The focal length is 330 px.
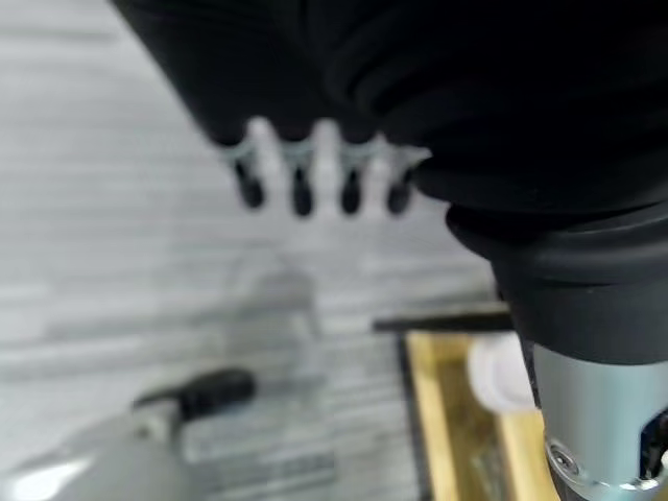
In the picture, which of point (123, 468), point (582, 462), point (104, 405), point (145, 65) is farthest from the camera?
point (145, 65)

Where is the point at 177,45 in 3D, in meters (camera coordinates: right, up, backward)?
(-0.037, 0.051, -0.074)

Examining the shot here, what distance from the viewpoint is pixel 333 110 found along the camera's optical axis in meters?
0.10

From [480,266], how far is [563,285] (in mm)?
715

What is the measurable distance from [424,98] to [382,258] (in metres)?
0.62

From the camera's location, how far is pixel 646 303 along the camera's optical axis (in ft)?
0.28

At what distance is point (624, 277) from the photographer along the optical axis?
71mm

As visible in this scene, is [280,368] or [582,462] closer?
[582,462]

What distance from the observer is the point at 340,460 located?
59.3 centimetres

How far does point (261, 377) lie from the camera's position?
1.908ft

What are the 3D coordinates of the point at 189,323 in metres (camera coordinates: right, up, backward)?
(-0.262, -0.093, -0.566)

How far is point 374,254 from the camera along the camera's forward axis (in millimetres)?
682

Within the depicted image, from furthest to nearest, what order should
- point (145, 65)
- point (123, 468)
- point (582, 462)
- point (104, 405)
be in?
point (145, 65)
point (104, 405)
point (123, 468)
point (582, 462)

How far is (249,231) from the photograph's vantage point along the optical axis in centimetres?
62.0

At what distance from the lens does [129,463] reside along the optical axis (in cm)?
32.9

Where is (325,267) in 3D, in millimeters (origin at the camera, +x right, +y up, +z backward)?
(-32, 3, -648)

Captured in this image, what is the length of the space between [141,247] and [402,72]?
618mm

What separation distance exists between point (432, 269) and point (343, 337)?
0.25m

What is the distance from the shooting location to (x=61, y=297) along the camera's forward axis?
527mm

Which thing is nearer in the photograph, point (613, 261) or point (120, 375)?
point (613, 261)

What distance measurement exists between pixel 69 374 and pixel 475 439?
2.214 ft
